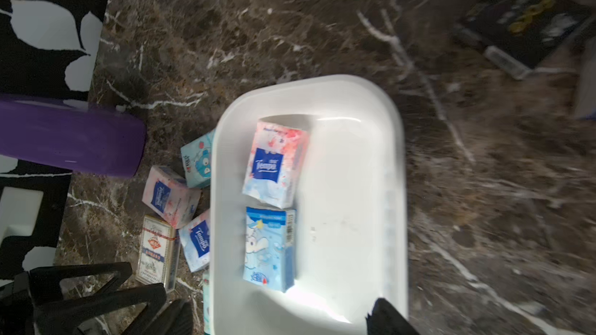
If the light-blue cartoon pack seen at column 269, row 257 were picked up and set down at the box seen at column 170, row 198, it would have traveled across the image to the left.
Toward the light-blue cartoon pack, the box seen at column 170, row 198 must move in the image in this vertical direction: down.
